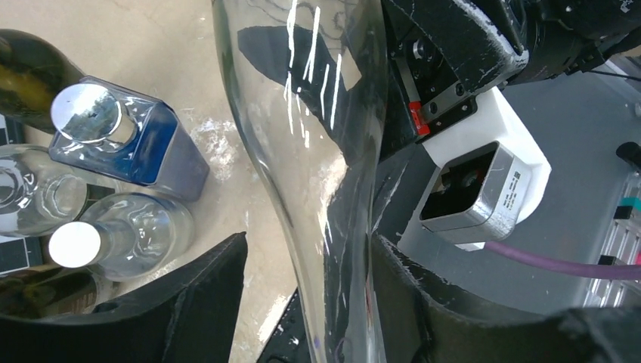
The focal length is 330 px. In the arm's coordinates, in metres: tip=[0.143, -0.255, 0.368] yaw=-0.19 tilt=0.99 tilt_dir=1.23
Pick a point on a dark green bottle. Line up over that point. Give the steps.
Dark green bottle: at (38, 72)
Spot straight below the gripper: (308, 237)
Gap right in the picture ≈ -0.202 m
Gap up in the picture ≈ 0.132 m
Picture right, in the arm's axes = (cos(yaw), sin(yaw)) = (cos(-0.19), sin(-0.19)) = (0.982, -0.189)
Picture up, in the arm's axes = (-sin(yaw), cos(yaw)) = (0.189, 0.982)
Move = gap right · picture right + gap up · picture up = -0.202 · (0.982, -0.189) + 0.132 · (0.189, 0.982) = (-0.173, 0.168) m
Goal = tip + move = (0.143, -0.255) + (-0.173, 0.168) = (-0.030, -0.087) m
Length of the move = √((-0.173)² + 0.168²) = 0.241 m
Lined up already (within 0.02 m)? 0.241 ≥ 0.02, so no
